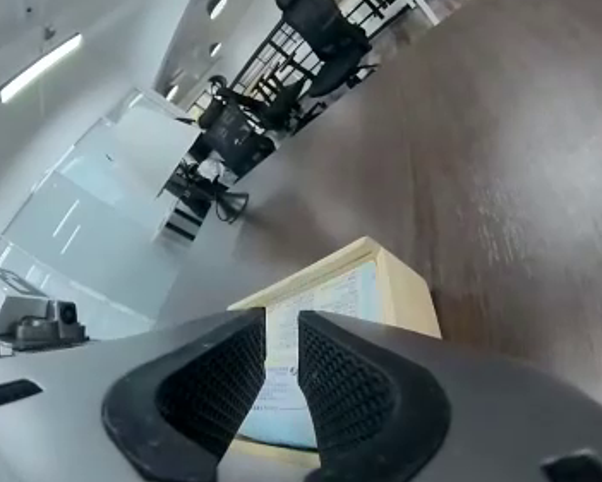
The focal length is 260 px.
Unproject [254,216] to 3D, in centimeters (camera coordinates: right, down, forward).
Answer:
(-10.1, -5.1, 55.8)

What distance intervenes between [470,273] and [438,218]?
0.060 meters

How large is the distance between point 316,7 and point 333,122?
1.713 meters

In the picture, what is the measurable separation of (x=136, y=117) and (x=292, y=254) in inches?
18.64

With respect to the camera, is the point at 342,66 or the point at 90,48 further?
the point at 90,48

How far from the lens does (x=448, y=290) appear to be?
0.184 metres

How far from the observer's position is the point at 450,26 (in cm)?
29.2

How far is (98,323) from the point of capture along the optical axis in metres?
2.570

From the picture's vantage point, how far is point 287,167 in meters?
0.549

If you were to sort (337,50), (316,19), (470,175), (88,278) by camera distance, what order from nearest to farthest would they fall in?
1. (470,175)
2. (316,19)
3. (337,50)
4. (88,278)

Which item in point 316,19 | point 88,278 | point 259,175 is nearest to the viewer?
point 259,175

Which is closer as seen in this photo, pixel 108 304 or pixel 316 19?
pixel 316 19

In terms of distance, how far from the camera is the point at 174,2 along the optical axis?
225.1 centimetres

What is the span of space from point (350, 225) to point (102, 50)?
5285 millimetres

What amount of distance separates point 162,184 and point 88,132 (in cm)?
374.8

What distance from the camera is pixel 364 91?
0.424m

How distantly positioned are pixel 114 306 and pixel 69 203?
139.8 centimetres

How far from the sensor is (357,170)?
340mm

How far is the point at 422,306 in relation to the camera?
0.170m

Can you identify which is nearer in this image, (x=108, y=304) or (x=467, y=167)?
(x=467, y=167)

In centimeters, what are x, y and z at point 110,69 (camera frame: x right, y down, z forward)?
(-317.3, -270.6, 300.3)

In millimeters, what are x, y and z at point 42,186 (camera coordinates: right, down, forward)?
(-3214, -511, 2298)

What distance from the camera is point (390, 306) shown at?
0.139 m
